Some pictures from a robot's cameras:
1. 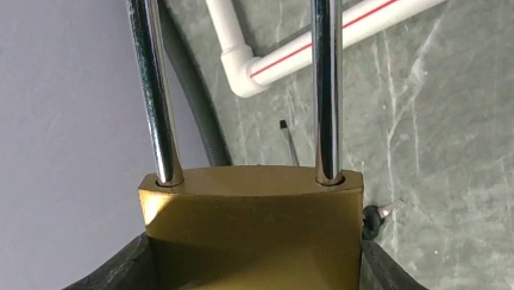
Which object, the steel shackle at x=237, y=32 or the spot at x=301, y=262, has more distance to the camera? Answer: The steel shackle at x=237, y=32, I'd say.
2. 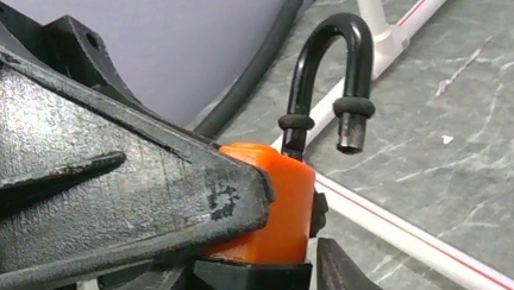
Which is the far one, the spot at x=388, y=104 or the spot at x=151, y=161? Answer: The spot at x=388, y=104, it's more distant.
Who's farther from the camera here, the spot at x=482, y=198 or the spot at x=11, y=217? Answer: That would be the spot at x=482, y=198.
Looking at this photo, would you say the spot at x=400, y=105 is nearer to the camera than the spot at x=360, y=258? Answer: no
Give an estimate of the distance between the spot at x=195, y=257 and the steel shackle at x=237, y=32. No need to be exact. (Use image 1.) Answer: 42 cm or so.
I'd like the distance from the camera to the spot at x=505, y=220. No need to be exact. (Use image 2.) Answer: 44 cm from the camera.
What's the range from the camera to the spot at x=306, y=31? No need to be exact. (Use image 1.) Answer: I'd estimate 47 cm.
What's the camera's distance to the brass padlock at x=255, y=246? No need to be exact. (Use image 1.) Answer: The camera is 13 cm from the brass padlock at x=255, y=246.
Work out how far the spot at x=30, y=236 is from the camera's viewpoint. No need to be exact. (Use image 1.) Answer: It's about 62 cm away.
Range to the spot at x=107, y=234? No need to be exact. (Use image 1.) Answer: About 66 cm from the camera.
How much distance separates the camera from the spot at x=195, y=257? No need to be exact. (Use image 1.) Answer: That's 13 cm.
